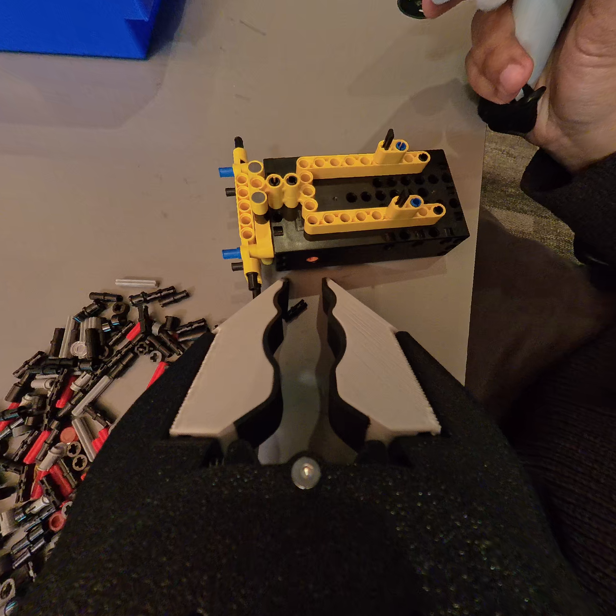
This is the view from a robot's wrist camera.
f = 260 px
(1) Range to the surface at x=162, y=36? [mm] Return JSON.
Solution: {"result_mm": 201}
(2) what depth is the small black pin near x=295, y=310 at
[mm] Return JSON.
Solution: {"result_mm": 147}
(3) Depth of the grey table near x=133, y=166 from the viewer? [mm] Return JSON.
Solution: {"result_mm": 174}
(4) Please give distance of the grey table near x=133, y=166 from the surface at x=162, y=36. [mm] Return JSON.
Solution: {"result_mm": 120}
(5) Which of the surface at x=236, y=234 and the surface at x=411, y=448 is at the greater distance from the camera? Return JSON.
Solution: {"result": "surface at x=236, y=234"}
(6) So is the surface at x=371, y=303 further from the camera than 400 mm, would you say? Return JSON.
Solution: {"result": false}
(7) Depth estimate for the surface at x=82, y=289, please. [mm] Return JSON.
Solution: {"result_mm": 154}
